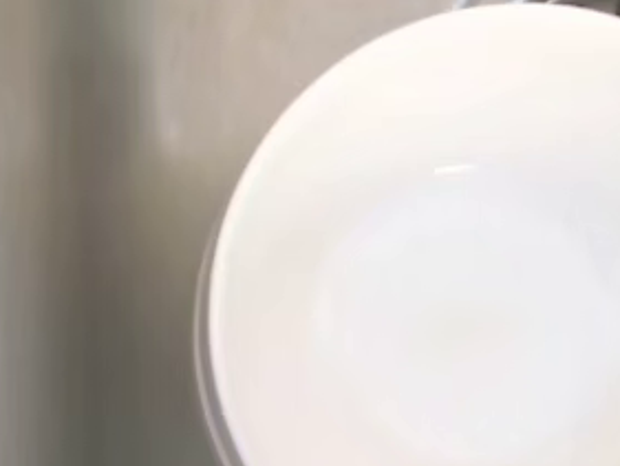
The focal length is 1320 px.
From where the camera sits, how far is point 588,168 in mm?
340

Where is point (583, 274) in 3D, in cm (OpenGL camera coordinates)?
(7.0, -1.1, -34.9)

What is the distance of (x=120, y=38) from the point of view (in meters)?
0.420

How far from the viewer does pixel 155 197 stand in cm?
42.0

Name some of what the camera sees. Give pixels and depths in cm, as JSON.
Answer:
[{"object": "white bowl", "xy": [532, 327], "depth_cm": 34.8}]

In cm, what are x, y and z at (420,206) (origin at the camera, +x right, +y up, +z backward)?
(2.8, 0.7, -34.4)

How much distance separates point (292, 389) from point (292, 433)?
1.1 centimetres

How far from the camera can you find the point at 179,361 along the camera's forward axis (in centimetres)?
41.7

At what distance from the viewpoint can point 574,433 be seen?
345mm

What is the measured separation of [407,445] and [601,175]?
83mm

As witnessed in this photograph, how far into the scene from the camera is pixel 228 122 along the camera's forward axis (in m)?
0.424

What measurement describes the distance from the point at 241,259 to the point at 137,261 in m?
0.104

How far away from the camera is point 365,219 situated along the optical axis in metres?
0.340

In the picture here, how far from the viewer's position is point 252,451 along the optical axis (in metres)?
0.319

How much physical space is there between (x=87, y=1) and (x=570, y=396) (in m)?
0.191
